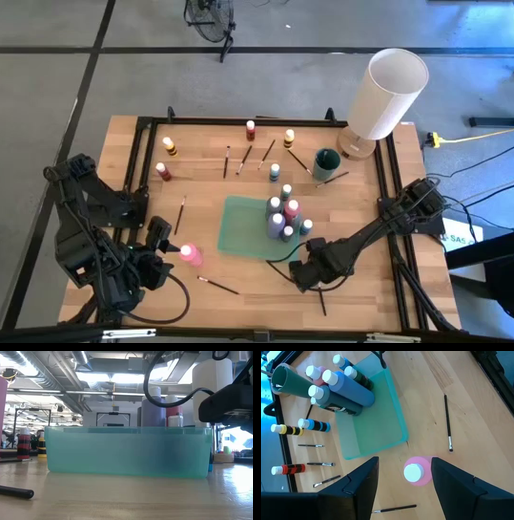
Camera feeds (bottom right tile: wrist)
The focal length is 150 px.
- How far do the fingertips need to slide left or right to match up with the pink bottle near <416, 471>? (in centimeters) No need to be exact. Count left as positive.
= -3
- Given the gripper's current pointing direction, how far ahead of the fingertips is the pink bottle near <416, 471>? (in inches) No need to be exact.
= 4
